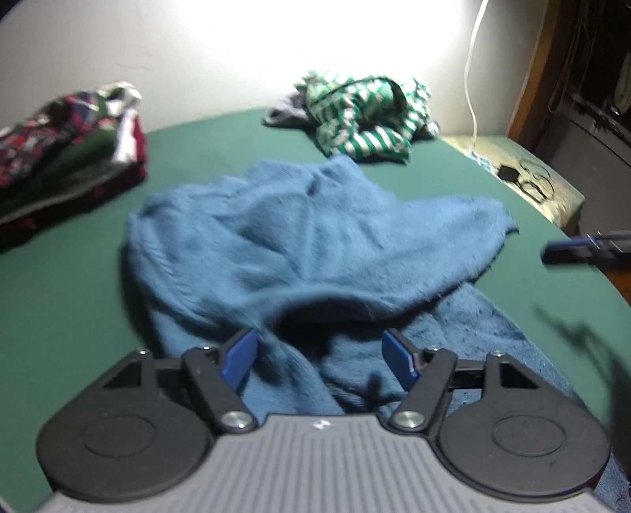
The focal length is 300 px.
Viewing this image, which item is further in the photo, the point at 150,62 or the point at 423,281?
the point at 150,62

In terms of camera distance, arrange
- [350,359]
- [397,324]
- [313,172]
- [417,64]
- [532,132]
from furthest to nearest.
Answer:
[532,132], [417,64], [313,172], [397,324], [350,359]

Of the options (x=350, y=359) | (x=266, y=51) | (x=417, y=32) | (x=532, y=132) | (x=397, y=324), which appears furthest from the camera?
(x=532, y=132)

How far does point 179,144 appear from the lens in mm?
391

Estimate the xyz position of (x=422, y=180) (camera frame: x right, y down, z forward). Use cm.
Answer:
(13.6, -11.5, 38.1)

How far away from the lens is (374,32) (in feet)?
1.68

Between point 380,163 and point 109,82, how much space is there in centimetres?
47.4

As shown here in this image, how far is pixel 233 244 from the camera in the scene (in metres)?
0.23

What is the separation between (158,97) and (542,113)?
5.447 ft

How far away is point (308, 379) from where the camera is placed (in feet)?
0.51

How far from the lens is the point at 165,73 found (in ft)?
1.22

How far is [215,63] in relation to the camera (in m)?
0.41

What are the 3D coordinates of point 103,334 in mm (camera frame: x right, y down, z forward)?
(-172, 55, 176)

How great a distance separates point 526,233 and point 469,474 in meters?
0.39

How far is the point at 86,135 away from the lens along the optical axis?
220 mm

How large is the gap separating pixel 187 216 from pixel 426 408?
240 millimetres

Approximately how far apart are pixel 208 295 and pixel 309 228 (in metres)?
0.11

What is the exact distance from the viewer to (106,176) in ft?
0.85

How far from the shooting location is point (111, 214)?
268 mm

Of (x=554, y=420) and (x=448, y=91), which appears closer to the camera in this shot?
(x=554, y=420)

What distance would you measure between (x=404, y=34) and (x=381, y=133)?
0.43 meters

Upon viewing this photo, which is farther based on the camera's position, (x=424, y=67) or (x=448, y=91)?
(x=448, y=91)

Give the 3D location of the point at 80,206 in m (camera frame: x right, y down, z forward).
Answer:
(-0.298, -0.068, 0.261)
